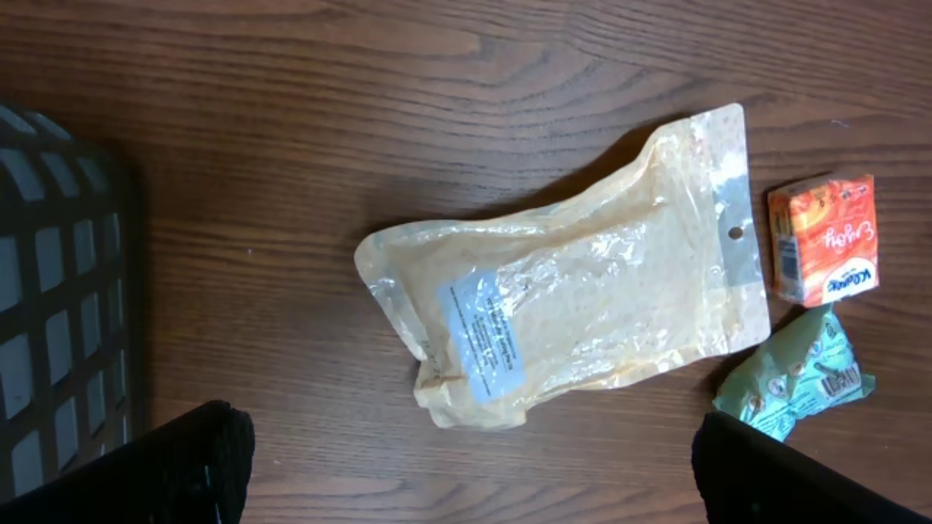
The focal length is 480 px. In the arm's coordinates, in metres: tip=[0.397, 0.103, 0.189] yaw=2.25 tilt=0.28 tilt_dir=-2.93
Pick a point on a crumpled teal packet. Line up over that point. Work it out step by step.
Crumpled teal packet: pixel (792, 380)
Going straight down, the gripper lands at: (427, 262)
Offset right in the picture: about 0.230 m
Offset up in the picture: about -0.079 m
Picture right, in the arm's axes = (cos(yaw), sin(yaw)) = (cos(2.25), sin(2.25)) = (-0.628, 0.778)
Picture up, in the arm's axes = (-sin(yaw), cos(yaw)) = (-0.778, -0.628)
Move = offset right * picture right + offset up * picture up = 0.230 * (-0.628, 0.778) + (-0.079) * (-0.778, -0.628) = (-0.083, 0.229) m
Goal = tip + move = (0.397, 0.103) + (-0.083, 0.229) = (0.314, 0.332) m
Length of the move = sqrt((-0.083)^2 + 0.229^2) = 0.244 m
Lined up to begin with (within 0.02 m)? 0.244 >= 0.02, so no
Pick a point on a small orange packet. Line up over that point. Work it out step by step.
Small orange packet: pixel (826, 239)
Going straight down, the gripper lands at: (427, 262)
Offset right in the picture: about 0.240 m
Offset up in the picture: about 0.011 m
Picture right, in the arm's axes = (cos(yaw), sin(yaw)) = (cos(2.25), sin(2.25)) = (-0.628, 0.778)
Picture up, in the arm's axes = (-sin(yaw), cos(yaw)) = (-0.778, -0.628)
Move = offset right * picture right + offset up * picture up = 0.240 * (-0.628, 0.778) + 0.011 * (-0.778, -0.628) = (-0.159, 0.180) m
Goal = tip + move = (0.397, 0.103) + (-0.159, 0.180) = (0.238, 0.283) m
Length of the move = sqrt((-0.159)^2 + 0.180^2) = 0.240 m
Lined up to begin with (within 0.02 m)? 0.240 >= 0.02, so no
